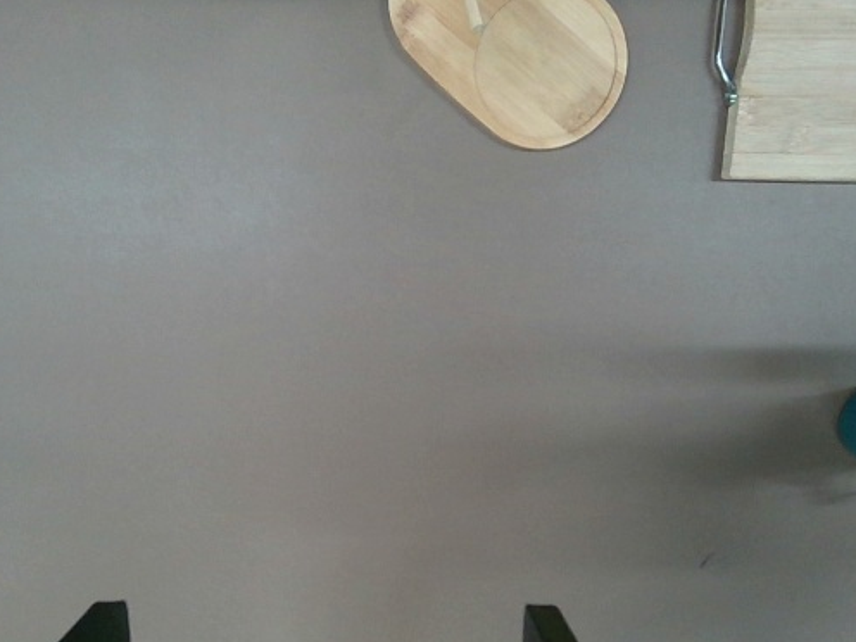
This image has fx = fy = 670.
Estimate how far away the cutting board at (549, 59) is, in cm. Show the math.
Real size ≈ 18.0 cm
Opposite edges: (413, 59), (627, 59)
Size in the image = 627 − 413 = 214 px
Depth = focal length × real size ÷ size in the image = 670 × 18.0 ÷ 214 = 56.4 cm
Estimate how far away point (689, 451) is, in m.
0.628
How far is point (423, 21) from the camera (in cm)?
55.6
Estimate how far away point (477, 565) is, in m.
0.657
